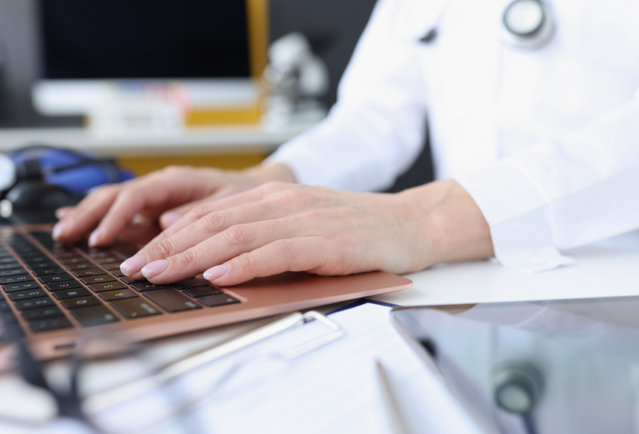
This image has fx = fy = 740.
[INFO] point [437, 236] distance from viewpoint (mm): 407
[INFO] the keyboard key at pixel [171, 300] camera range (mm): 325
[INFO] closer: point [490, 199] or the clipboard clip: clipboard clip
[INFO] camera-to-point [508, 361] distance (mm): 285
